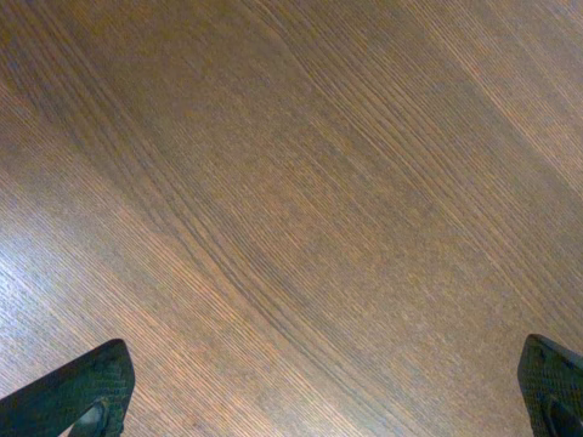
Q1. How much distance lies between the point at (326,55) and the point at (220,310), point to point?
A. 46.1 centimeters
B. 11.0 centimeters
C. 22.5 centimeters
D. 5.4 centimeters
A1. C

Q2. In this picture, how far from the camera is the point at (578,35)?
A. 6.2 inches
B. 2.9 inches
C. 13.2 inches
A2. C

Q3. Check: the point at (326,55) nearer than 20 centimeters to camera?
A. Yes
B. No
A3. B

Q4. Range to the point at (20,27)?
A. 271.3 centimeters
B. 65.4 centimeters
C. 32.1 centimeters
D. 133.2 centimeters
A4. C

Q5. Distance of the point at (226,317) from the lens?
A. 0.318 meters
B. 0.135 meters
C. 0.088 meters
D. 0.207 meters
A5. A

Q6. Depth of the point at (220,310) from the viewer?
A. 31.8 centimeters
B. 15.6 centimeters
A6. A

